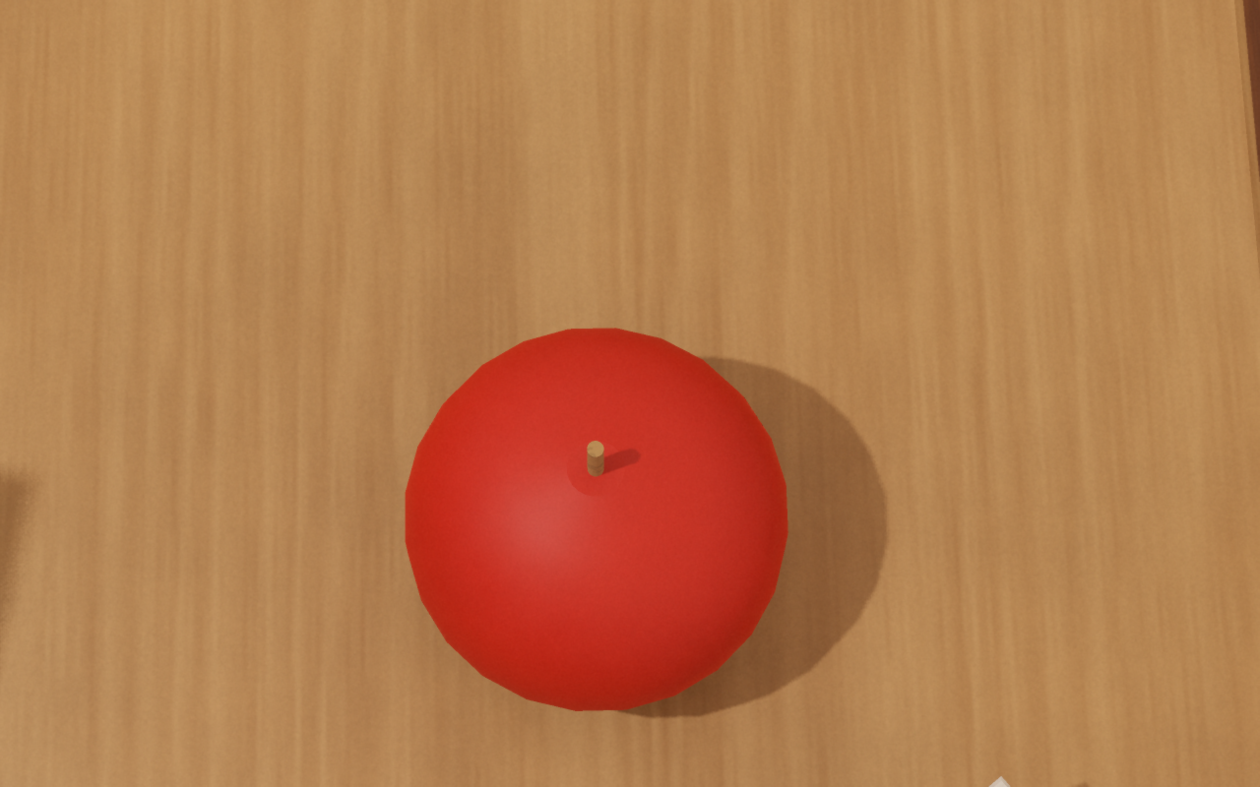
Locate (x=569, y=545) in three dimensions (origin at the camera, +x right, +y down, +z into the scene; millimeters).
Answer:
(-9, 23, 494)

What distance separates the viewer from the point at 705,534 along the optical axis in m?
0.498

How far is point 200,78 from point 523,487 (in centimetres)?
12.1

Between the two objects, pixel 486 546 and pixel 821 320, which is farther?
pixel 821 320

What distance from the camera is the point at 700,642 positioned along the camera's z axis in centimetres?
50.5

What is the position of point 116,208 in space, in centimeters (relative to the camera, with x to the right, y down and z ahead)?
(-8.9, -3.2, 56.9)

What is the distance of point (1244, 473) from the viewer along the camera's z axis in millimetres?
555

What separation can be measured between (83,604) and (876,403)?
0.450 feet

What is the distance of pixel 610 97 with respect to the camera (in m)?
0.576

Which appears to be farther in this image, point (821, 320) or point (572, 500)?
point (821, 320)

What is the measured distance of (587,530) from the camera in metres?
0.494

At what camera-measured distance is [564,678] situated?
50.4 cm

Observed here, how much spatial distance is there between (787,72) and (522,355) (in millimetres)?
94

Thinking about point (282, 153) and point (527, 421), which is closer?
point (527, 421)

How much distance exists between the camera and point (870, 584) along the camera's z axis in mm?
549

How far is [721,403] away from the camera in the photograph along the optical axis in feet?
1.670

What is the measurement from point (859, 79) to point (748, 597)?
113 millimetres

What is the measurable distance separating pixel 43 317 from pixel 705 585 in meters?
0.135

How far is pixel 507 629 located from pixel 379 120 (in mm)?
114

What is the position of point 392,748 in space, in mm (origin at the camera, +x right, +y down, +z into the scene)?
(-39, 58, 540)

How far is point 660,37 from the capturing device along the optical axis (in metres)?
0.579
